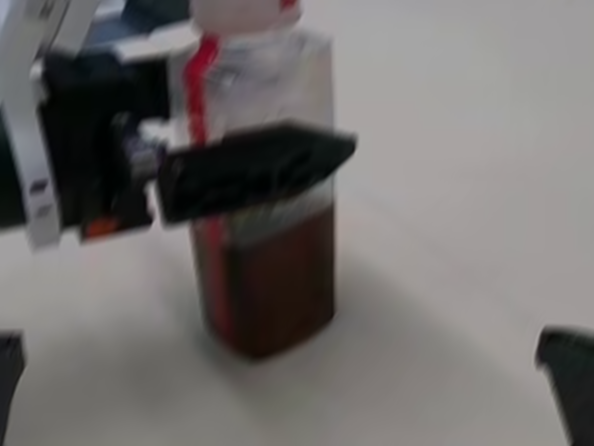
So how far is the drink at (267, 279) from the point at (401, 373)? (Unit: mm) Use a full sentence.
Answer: The distance from the drink at (267, 279) to the point at (401, 373) is 69 millimeters.
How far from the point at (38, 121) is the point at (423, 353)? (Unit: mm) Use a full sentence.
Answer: Measured in 3D, the distance from the point at (423, 353) to the point at (38, 121) is 186 millimeters.
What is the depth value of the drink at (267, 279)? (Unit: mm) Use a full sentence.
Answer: From where the picture was taken, the drink at (267, 279) is about 311 millimeters away.
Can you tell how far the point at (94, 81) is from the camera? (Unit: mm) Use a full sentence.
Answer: In camera coordinates, the point at (94, 81) has a depth of 255 millimeters.
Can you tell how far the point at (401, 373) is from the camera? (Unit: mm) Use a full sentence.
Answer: From the viewpoint of this photo, the point at (401, 373) is 323 millimeters away.
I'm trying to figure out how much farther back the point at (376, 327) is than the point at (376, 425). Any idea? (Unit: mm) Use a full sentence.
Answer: With the point at (376, 425) set to zero depth, the point at (376, 327) sits at 49 millimeters.
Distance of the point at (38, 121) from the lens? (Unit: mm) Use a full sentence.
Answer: The camera's distance to the point at (38, 121) comes out to 241 millimeters.
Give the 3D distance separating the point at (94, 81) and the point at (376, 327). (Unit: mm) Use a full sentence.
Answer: The distance separating the point at (94, 81) and the point at (376, 327) is roughly 167 millimeters.
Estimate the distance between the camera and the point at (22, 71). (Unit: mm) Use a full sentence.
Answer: In this image, the depth of the point at (22, 71) is roughly 235 millimeters.
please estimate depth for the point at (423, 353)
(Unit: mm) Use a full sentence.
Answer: The camera is separated from the point at (423, 353) by 334 millimeters.
